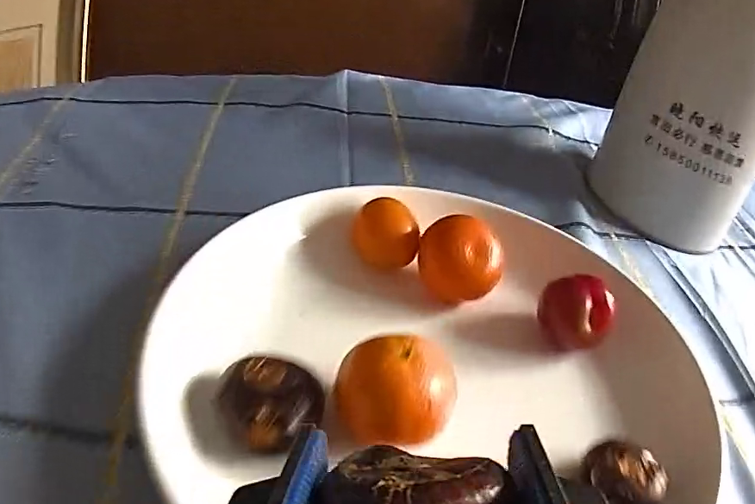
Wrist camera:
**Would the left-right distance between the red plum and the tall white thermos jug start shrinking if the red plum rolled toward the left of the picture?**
no

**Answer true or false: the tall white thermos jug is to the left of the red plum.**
false

